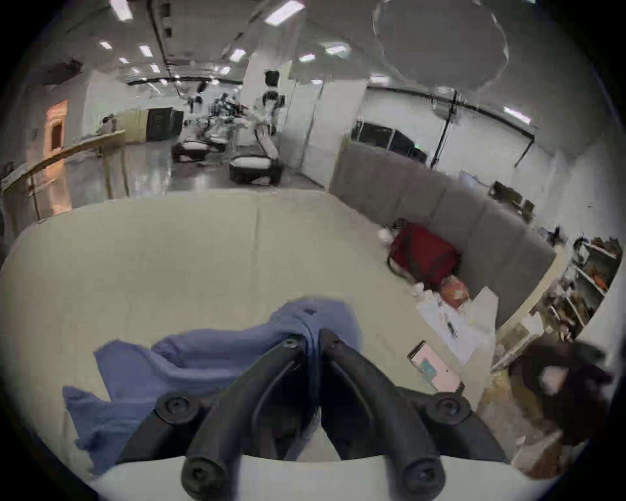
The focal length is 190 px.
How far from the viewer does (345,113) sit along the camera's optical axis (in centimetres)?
206.9

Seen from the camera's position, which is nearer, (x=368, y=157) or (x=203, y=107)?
(x=368, y=157)

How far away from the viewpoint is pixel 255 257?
43.7cm

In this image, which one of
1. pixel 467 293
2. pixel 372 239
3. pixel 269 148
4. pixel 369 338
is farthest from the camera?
pixel 269 148

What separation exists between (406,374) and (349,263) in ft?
1.067

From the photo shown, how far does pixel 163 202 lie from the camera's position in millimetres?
538

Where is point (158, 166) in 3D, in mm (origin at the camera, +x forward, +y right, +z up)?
(2273, -2705, 1489)

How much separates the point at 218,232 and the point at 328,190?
2.444 feet

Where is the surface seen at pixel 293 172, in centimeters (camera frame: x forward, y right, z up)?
(316.7, -36.1, 143.3)

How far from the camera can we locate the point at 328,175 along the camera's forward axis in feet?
8.415

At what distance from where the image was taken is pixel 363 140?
11.916 ft

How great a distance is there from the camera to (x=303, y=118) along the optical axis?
2.768 metres

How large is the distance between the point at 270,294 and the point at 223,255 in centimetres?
16.0

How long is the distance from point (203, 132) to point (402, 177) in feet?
15.289

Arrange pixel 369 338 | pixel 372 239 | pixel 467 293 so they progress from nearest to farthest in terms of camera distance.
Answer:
pixel 369 338 < pixel 467 293 < pixel 372 239

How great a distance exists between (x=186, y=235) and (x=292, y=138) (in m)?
3.408

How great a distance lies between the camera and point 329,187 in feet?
3.435

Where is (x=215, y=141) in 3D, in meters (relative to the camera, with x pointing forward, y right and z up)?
(3.361, -2.242, 2.502)

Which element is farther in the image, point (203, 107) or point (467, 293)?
point (203, 107)

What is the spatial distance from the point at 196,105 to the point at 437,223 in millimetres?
3623

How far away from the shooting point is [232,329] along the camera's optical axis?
27.3cm

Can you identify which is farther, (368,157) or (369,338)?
(368,157)

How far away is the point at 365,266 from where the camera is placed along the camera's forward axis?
1.715 ft
